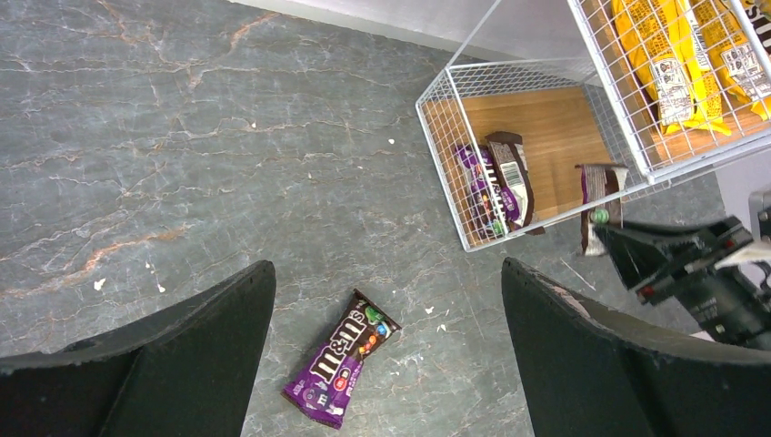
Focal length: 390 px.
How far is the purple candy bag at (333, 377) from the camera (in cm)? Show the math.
Actual size ~ 11.4 cm
Opposite edges: (307, 414), (381, 311)
Size in pixels = sqrt((381 - 307)**2 + (414 - 311)**2) = 127 px
Depth = focal length * actual size / size in pixels = 390 * 11.4 / 127 = 35.0 cm
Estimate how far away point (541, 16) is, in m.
0.540
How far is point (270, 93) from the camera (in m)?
0.435
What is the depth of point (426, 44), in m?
0.536
